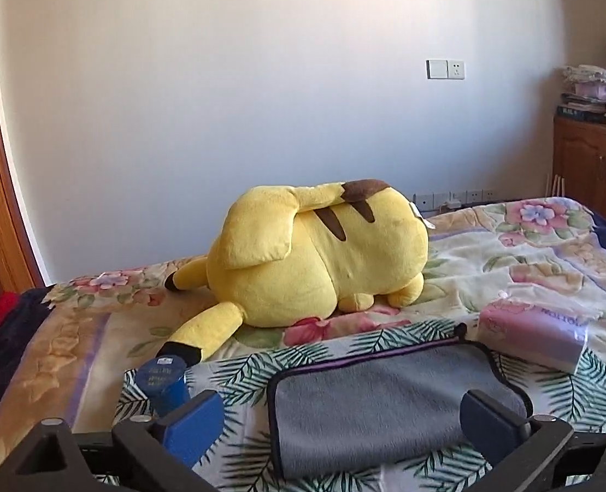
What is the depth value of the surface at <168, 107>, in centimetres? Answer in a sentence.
The surface at <168, 107> is at a depth of 145 cm.

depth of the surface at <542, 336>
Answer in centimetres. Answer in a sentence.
The distance between the lens and the surface at <542, 336> is 44 cm.

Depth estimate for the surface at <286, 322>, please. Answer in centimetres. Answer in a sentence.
The distance from the camera to the surface at <286, 322> is 63 cm.

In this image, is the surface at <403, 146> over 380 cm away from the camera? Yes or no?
No.

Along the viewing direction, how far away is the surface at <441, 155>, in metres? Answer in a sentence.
The surface at <441, 155> is at a depth of 1.62 m.

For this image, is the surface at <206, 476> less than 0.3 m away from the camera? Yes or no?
No.

